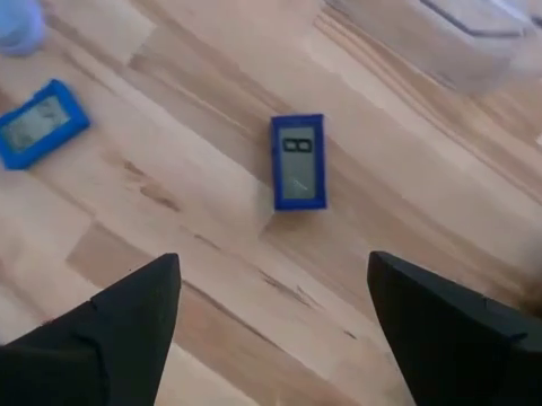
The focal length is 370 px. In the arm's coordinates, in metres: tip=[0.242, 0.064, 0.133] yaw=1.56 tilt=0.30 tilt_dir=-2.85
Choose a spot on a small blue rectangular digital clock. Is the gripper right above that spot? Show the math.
Small blue rectangular digital clock: at (34, 129)
Spot straight below the gripper: (281, 214)
Gap right in the picture ≈ -0.168 m
Gap up in the picture ≈ 0.058 m
Picture right, in the arm's axes = (cos(yaw), sin(yaw)) = (cos(1.56), sin(1.56)) = (0.011, 1.000)
Picture up, in the arm's axes = (-sin(yaw), cos(yaw)) = (-1.000, 0.011)
Move = gap right × picture right + gap up × picture up = -0.168 × (0.011, 1.000) + 0.058 × (-1.000, 0.011) = (-0.060, -0.167) m
New position = tip + move = (0.242, 0.064) + (-0.060, -0.167) = (0.182, -0.103) m
Distance to move = √((-0.060)² + (-0.167)²) = 0.177 m
Lined up (within 0.02 m)? 0.177 ≥ 0.02, so no
